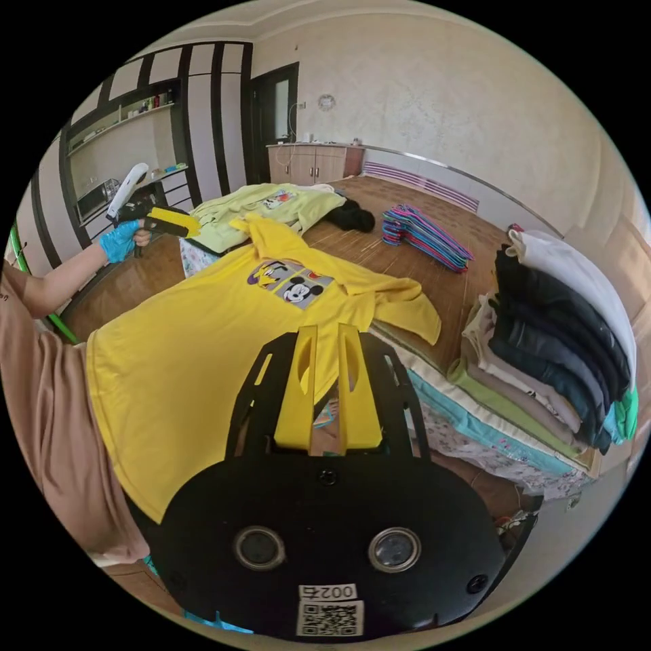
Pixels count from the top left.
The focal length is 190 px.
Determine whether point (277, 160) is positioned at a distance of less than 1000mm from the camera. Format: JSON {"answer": false}
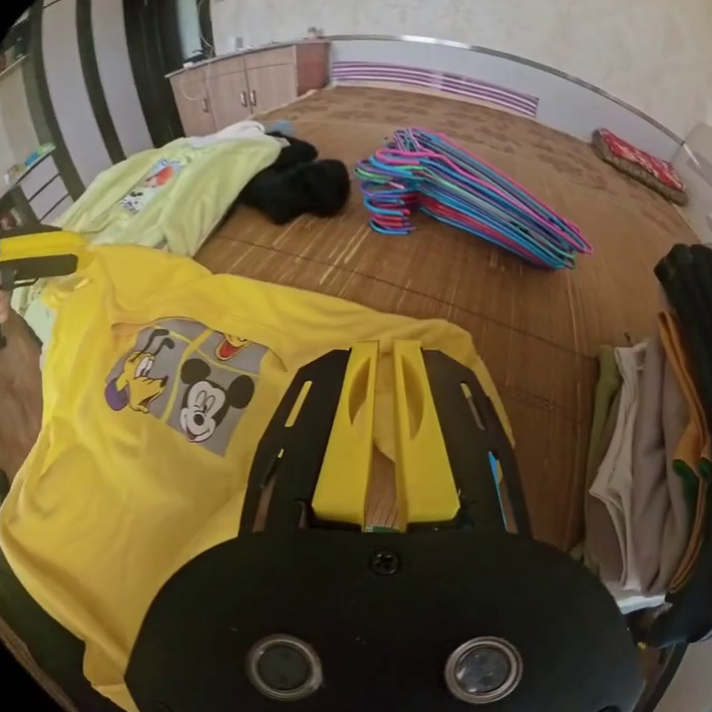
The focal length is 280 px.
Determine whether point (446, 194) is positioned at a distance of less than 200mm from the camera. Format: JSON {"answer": false}
